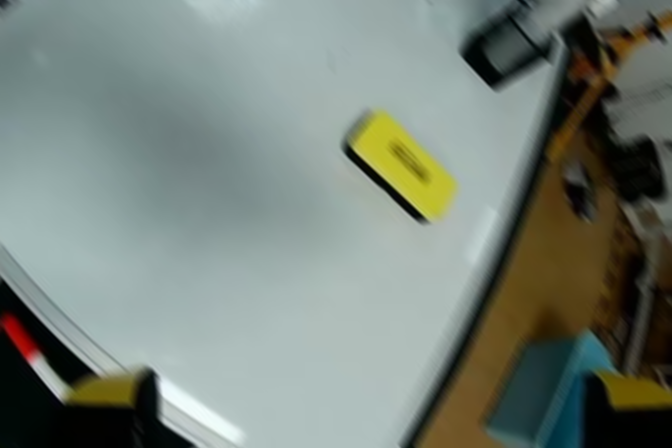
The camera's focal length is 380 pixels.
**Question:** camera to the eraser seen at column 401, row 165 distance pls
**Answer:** roughly 342 millimeters

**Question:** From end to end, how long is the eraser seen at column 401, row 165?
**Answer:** roughly 115 millimeters

